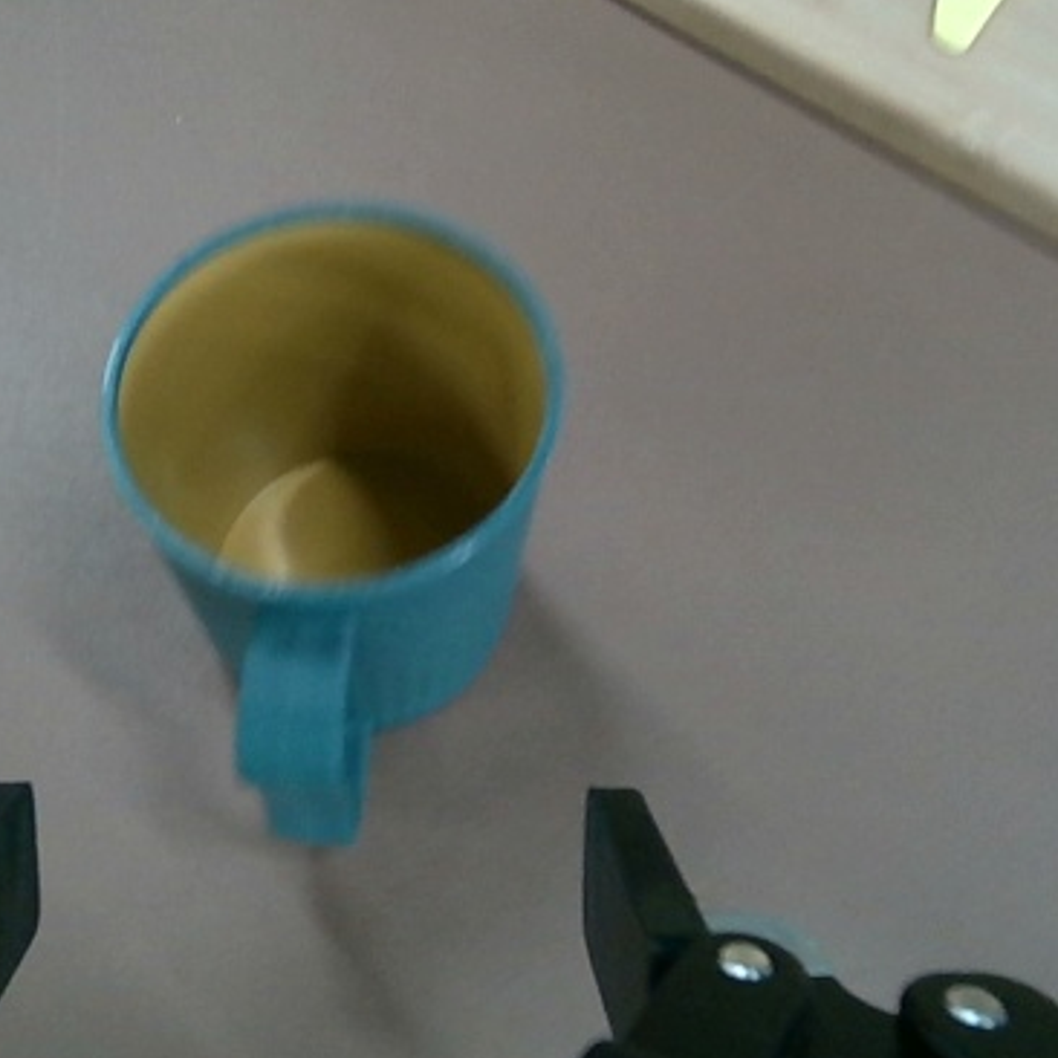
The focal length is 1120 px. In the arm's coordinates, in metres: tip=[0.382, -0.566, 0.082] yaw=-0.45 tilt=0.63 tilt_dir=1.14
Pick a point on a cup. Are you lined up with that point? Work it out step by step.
Cup: at (333, 388)
Where the gripper would land if lowered straight down: (344, 944)
Error right in the image ≈ 0.000 m
Error up in the image ≈ 0.114 m
Image right, in the arm's axes = (cos(yaw), sin(yaw)) = (cos(-0.45), sin(-0.45)) = (0.900, -0.435)
Image up, in the arm's axes = (-sin(yaw), cos(yaw)) = (0.435, 0.900)
Move = error right × image right + error up × image up = 0.000 × (0.900, -0.435) + 0.114 × (0.435, 0.900) = (0.050, 0.103) m
Target = tip + move = (0.382, -0.566) + (0.050, 0.103) = (0.432, -0.463) m
Distance to move = √(0.050² + 0.103²) = 0.114 m
Lined up (within 0.02 m)? 0.114 ≥ 0.02, so no
